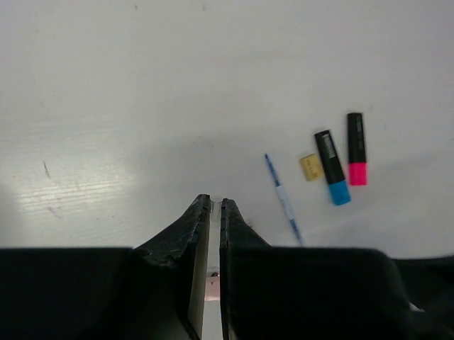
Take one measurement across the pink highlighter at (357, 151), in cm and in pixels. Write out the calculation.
Real size ≈ 10.3 cm
Edge pixels: (356, 112), (358, 185)
Size in the image = sqrt((358 - 356)^2 + (185 - 112)^2) = 73 px
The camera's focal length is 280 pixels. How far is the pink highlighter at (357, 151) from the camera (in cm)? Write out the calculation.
Distance from the camera = focal length * real size / size in the image = 280 * 10.3 / 73 = 39.5 cm
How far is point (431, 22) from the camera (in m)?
0.455
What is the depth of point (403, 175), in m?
0.436
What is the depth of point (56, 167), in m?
0.297
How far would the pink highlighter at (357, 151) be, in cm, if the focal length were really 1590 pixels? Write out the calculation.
Distance from the camera = focal length * real size / size in the image = 1590 * 10.3 / 73 = 224.3 cm
